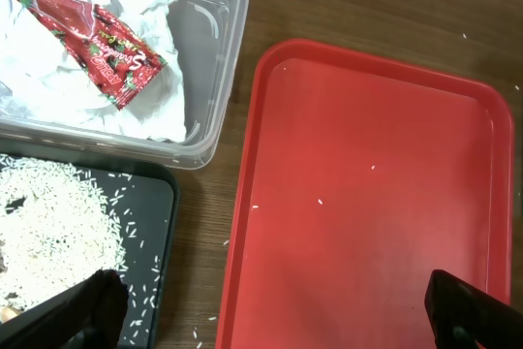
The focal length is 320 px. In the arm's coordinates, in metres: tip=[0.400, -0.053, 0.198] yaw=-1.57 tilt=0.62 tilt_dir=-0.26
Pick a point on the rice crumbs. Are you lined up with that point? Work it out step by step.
Rice crumbs: pixel (48, 218)
Going straight down, the gripper lands at: (236, 242)
Offset right in the image ~ -0.159 m
Offset up in the image ~ 0.019 m
Image right, in the arm's axes = (cos(yaw), sin(yaw)) = (cos(-1.57), sin(-1.57)) = (0.001, -1.000)
Image up, in the arm's axes = (-sin(yaw), cos(yaw)) = (1.000, 0.001)
Move = offset right * image right + offset up * image up = -0.159 * (0.001, -1.000) + 0.019 * (1.000, 0.001) = (0.019, 0.159) m
New position = tip + move = (0.400, -0.053) + (0.019, 0.159) = (0.419, 0.106) m
Length of the move = sqrt(0.019**2 + 0.159**2) = 0.160 m
Lined up (within 0.02 m)? 0.160 >= 0.02, so no
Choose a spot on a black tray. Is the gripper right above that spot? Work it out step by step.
Black tray: pixel (155, 253)
Going straight down, the gripper lands at: (236, 242)
Offset right in the image ~ -0.071 m
Offset up in the image ~ -0.011 m
Image right, in the arm's axes = (cos(yaw), sin(yaw)) = (cos(-1.57), sin(-1.57)) = (0.001, -1.000)
Image up, in the arm's axes = (-sin(yaw), cos(yaw)) = (1.000, 0.001)
Move = offset right * image right + offset up * image up = -0.071 * (0.001, -1.000) + (-0.011) * (1.000, 0.001) = (-0.011, 0.071) m
New position = tip + move = (0.400, -0.053) + (-0.011, 0.071) = (0.389, 0.018) m
Length of the move = sqrt((-0.011)**2 + 0.071**2) = 0.072 m
Lined up (within 0.02 m)? 0.072 >= 0.02, so no
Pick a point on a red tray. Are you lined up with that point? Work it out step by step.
Red tray: pixel (373, 195)
Going straight down, the gripper lands at: (236, 242)
Offset right in the image ~ 0.141 m
Offset up in the image ~ 0.047 m
Image right, in the arm's axes = (cos(yaw), sin(yaw)) = (cos(-1.57), sin(-1.57)) = (0.001, -1.000)
Image up, in the arm's axes = (-sin(yaw), cos(yaw)) = (1.000, 0.001)
Move = offset right * image right + offset up * image up = 0.141 * (0.001, -1.000) + 0.047 * (1.000, 0.001) = (0.047, -0.141) m
New position = tip + move = (0.400, -0.053) + (0.047, -0.141) = (0.447, -0.194) m
Length of the move = sqrt(0.047**2 + (-0.141)**2) = 0.149 m
Lined up (within 0.02 m)? 0.149 >= 0.02, so no
